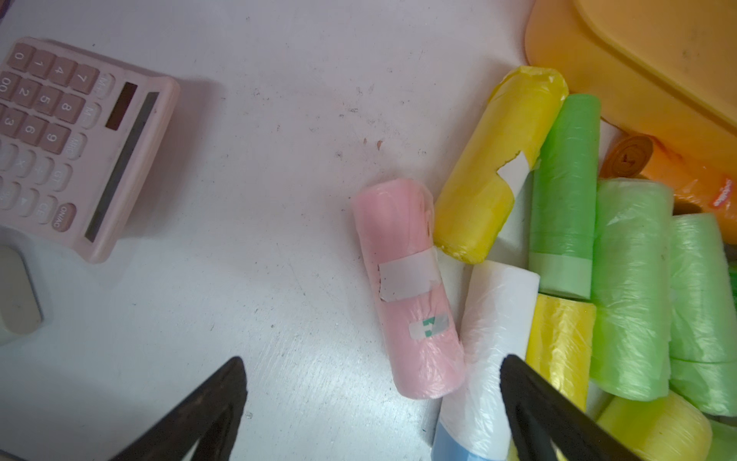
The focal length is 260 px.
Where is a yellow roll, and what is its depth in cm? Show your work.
Location: (474, 204)
Edge pixels: (467, 144), (526, 175)
Size in the image = sqrt((526 - 467)^2 + (175 - 144)^2) = 67 px
Real size: about 4.6 cm
Distance = focal length * real size / size in the image = 260 * 4.6 / 67 = 17.9 cm
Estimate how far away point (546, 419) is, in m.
0.069
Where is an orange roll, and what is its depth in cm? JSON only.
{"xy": [638, 157], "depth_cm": 21.0}
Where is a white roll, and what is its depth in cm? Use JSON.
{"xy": [503, 289], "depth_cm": 18.0}
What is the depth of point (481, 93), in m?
0.230
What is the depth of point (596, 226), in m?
0.196
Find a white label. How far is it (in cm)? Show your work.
Location: (410, 276)
Edge pixels: (380, 286), (438, 267)
Size in the image = sqrt((438 - 380)^2 + (286 - 267)^2) = 61 px
Real size: about 4.0 cm
Distance = focal length * real size / size in the image = 260 * 4.0 / 61 = 17.0 cm
